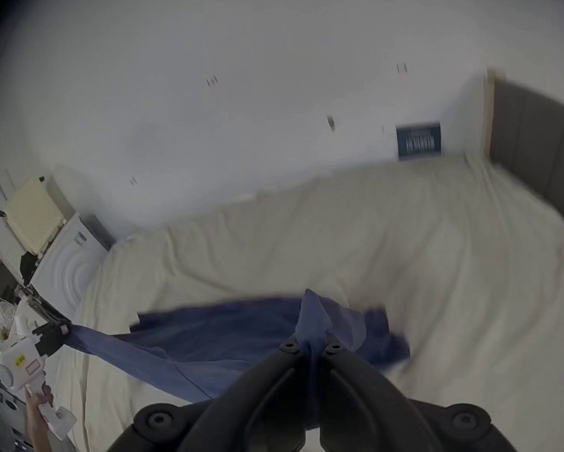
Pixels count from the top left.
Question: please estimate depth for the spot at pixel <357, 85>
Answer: 0.564 m

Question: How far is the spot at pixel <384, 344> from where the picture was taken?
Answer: 0.251 m

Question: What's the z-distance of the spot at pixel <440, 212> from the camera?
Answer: 0.399 m

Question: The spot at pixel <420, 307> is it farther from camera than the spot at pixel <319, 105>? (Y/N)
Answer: N

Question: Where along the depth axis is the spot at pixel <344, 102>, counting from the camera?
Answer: 0.608 m

